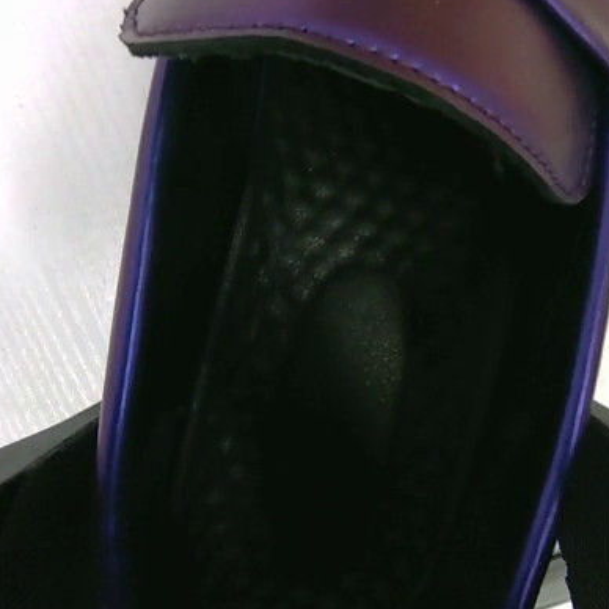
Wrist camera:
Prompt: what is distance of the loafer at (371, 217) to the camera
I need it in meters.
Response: 0.131

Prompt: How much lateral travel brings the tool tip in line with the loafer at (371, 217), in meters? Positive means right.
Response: 0.007

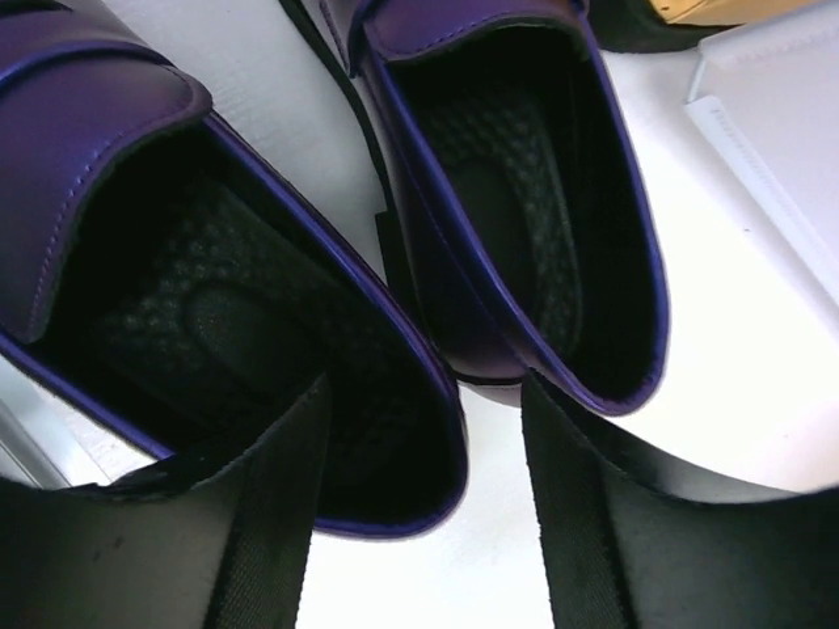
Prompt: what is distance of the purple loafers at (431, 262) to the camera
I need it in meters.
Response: 0.170

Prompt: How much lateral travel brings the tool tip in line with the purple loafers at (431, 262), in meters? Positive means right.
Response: 0.003

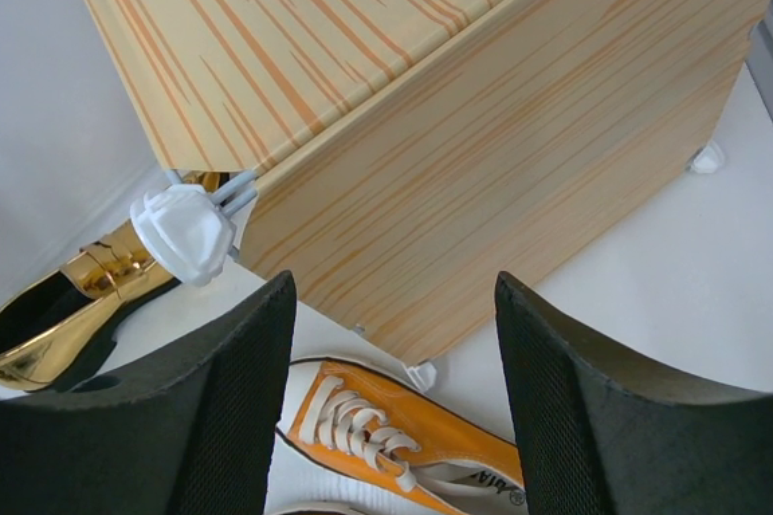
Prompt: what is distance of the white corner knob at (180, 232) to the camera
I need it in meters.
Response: 0.158

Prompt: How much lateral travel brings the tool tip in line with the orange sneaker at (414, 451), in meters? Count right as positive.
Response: 0.013

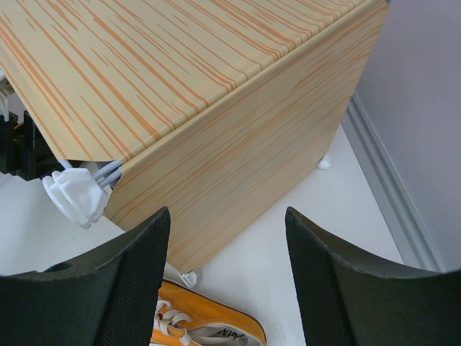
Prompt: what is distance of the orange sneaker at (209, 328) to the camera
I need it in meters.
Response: 0.365

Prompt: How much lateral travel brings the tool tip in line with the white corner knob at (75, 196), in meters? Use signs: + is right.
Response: -0.075

